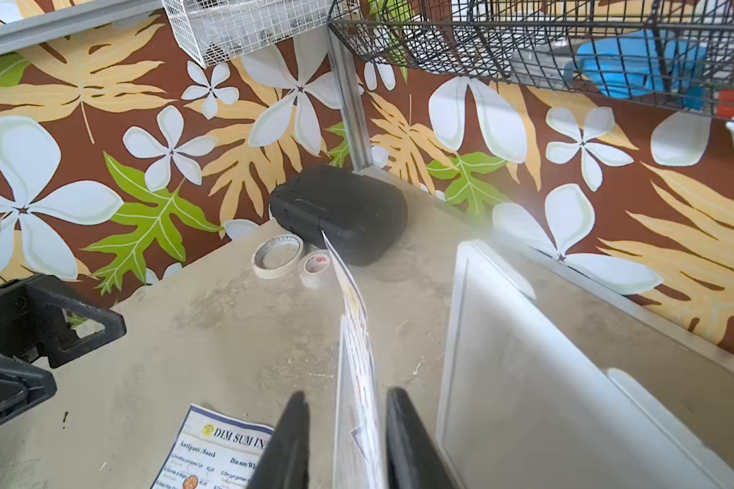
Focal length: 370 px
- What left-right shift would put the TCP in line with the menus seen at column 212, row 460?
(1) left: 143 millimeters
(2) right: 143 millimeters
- (1) left: 143 millimeters
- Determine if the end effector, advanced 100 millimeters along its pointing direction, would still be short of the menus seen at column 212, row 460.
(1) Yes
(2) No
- (1) Yes
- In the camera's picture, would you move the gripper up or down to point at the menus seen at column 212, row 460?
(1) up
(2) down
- (2) down
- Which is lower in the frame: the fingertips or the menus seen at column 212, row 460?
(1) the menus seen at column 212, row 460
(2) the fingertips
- (1) the menus seen at column 212, row 460
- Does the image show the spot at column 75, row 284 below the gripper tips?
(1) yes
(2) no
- (2) no
